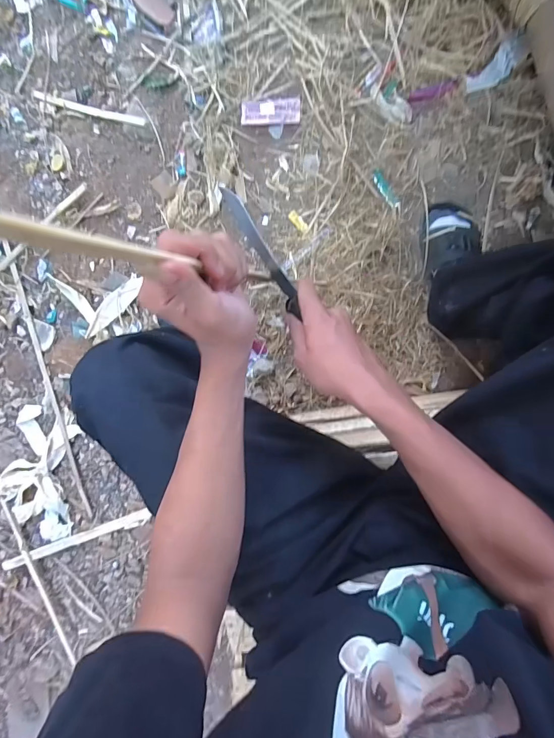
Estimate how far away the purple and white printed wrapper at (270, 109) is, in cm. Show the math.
Edges: (240, 113), (300, 110)
True size ≈ 12.7 cm
Size in pixels = √((300 - 240)² + (113 - 110)²) = 60 px
Focal length ≈ 370 px
Distance = focal length × true size / size in pixels = 370 × 12.7 / 60 = 78.3 cm
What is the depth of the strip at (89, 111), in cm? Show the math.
Edges: (32, 96), (146, 123)
True size ≈ 27.1 cm
Size in pixels = √((146 - 32)² + (123 - 96)²) = 117 px
Distance = focal length × true size / size in pixels = 370 × 27.1 / 117 = 85.7 cm
